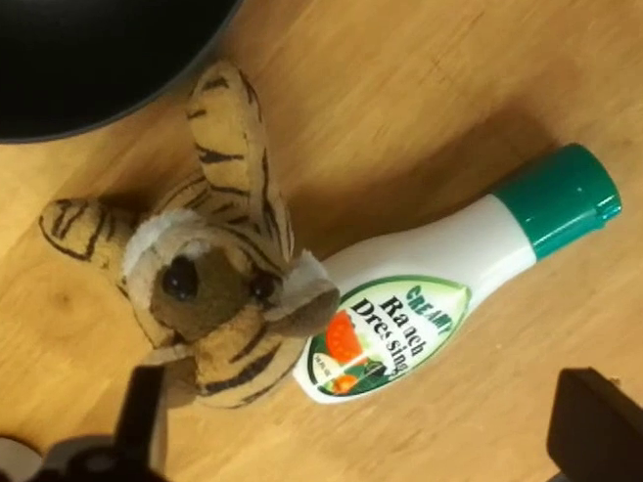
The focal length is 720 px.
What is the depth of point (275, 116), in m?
0.293
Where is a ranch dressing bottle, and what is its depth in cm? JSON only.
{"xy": [413, 275], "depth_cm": 28.5}
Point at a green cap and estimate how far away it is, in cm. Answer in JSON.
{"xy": [561, 197], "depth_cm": 27.8}
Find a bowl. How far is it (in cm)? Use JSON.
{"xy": [0, 50], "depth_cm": 26.2}
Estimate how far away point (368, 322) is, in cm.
28.8
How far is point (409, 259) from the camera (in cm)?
28.6
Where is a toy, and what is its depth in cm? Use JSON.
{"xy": [231, 297], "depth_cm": 20.4}
